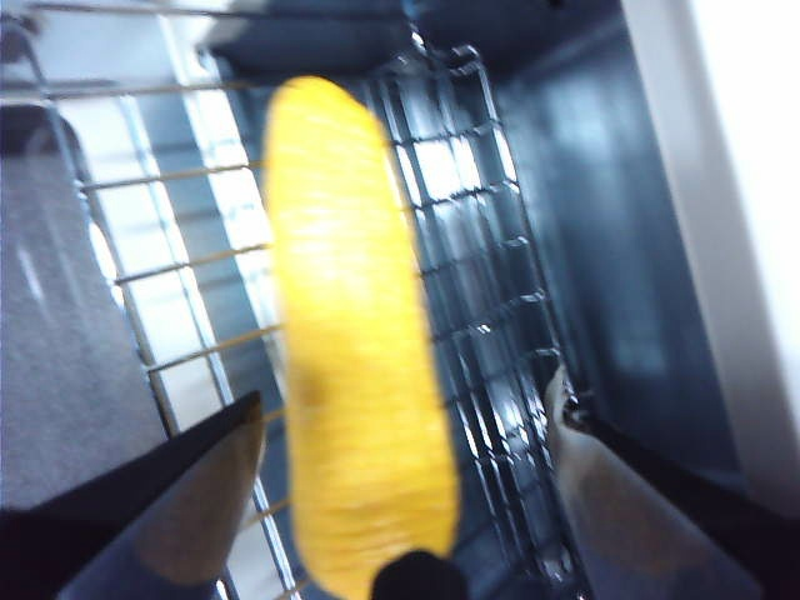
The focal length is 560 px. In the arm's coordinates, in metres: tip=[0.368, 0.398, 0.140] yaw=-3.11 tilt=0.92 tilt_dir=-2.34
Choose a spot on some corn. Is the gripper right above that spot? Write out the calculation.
Corn: pixel (355, 413)
Spot straight below the gripper: (409, 407)
Offset right in the picture ≈ -0.001 m
Offset up in the picture ≈ -0.001 m
Picture right, in the arm's axes = (cos(yaw), sin(yaw)) = (cos(-3.11), sin(-3.11)) = (-1.000, -0.032)
Picture up, in the arm's axes = (-sin(yaw), cos(yaw)) = (0.032, -1.000)
Move = offset right × picture right + offset up × picture up = -0.001 × (-1.000, -0.032) + (-0.001) × (0.032, -1.000) = (0.001, 0.001) m
Target = tip + move = (0.368, 0.398) + (0.001, 0.001) = (0.369, 0.399) m
Length of the move = √(0.001² + 0.001²) = 0.001 m
Lined up (within 0.02 m)? 0.001 < 0.02, so yes
